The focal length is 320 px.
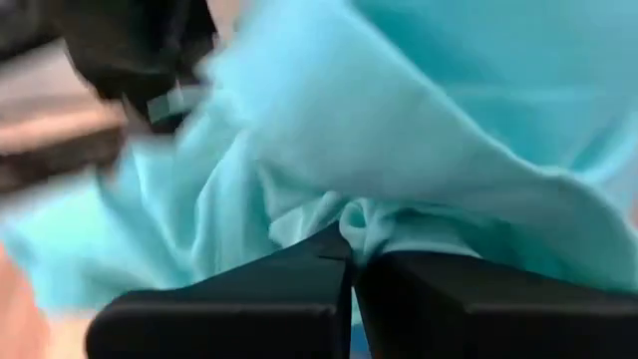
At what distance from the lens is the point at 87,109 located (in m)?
0.477

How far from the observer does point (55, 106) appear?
48.9 cm

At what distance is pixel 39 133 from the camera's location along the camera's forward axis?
45.9 cm

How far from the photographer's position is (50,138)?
1.441 ft

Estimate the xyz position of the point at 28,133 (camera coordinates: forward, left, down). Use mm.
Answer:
(463, 424, -69)

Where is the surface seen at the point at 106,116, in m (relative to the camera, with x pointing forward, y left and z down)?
(0.459, 0.308, -0.093)

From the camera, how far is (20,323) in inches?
12.25

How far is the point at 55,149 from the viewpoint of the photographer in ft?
1.329

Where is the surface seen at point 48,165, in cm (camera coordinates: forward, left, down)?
(37.6, 32.1, -1.9)

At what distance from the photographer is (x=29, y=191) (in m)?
0.386

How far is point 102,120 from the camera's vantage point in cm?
45.6

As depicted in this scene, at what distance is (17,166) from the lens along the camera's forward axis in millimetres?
370
